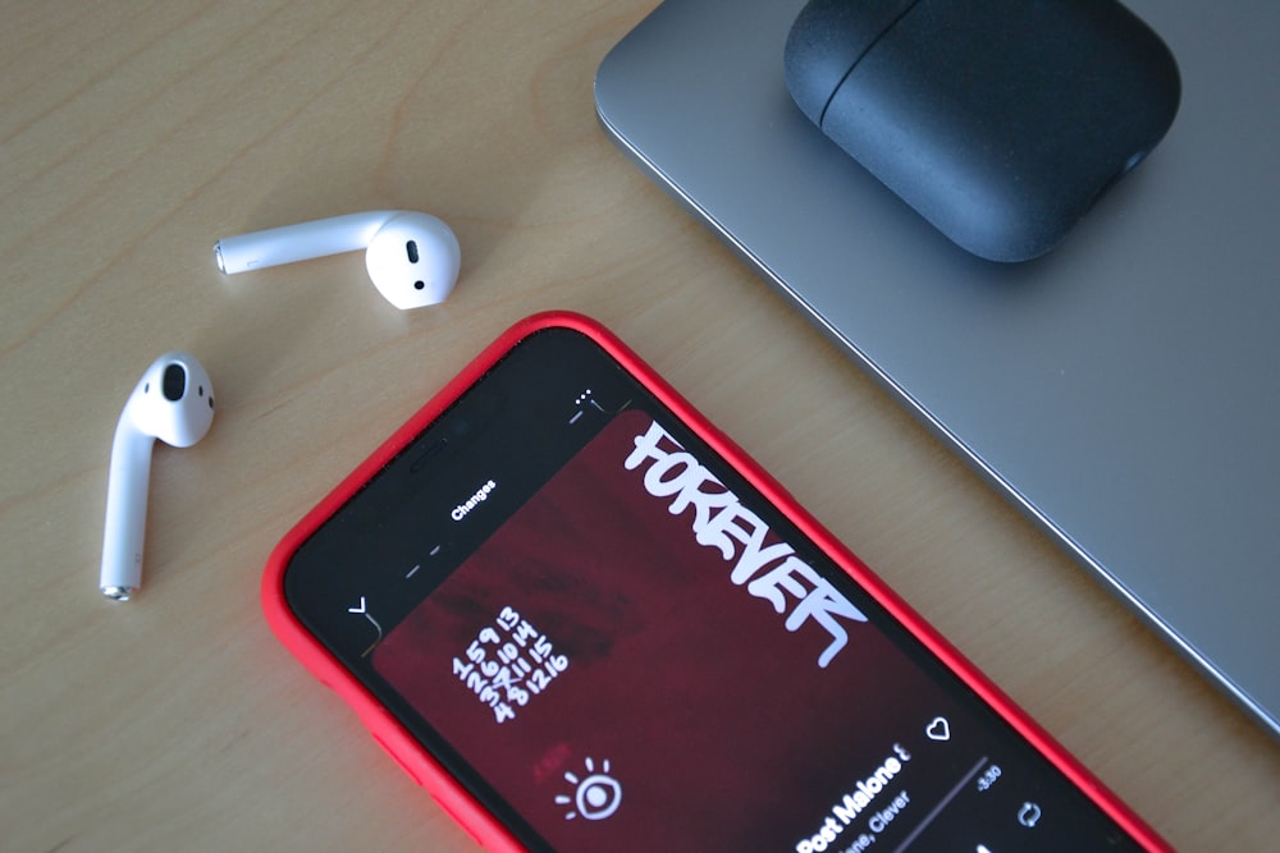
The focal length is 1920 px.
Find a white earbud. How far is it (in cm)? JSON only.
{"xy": [388, 258], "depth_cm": 30.4}
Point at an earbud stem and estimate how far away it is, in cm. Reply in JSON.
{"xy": [124, 509], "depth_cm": 30.0}
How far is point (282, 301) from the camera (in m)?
0.314
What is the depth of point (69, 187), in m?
0.318
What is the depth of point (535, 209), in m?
0.318
